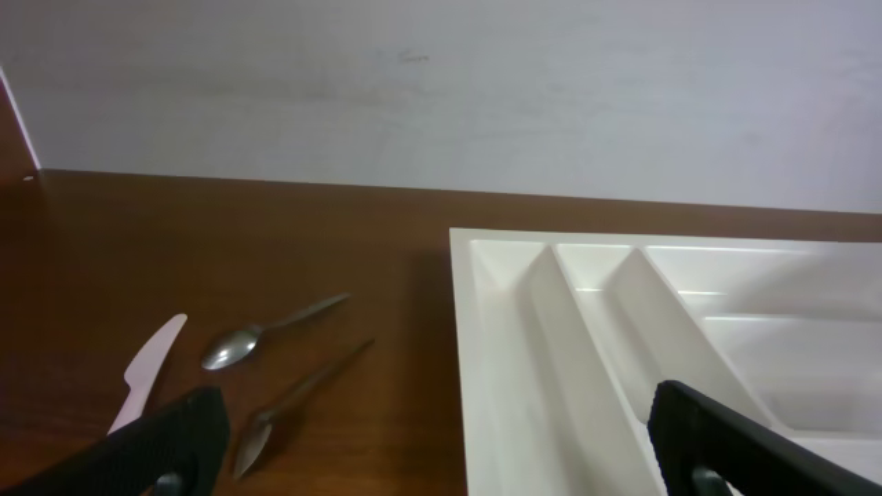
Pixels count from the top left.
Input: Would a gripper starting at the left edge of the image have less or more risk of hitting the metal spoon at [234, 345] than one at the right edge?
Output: more
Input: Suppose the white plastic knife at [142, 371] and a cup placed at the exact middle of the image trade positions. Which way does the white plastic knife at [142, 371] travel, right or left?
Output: right
